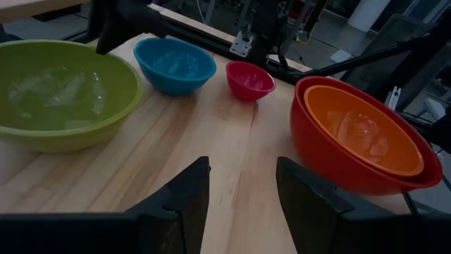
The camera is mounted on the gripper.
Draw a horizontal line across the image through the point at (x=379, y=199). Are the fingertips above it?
yes

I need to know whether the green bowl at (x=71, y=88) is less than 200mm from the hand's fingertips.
no

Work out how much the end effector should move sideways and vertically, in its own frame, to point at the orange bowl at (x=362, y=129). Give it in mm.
right 254mm / down 97mm

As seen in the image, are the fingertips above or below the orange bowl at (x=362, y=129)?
below

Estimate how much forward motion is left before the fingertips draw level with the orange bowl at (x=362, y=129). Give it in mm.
roughly 322mm

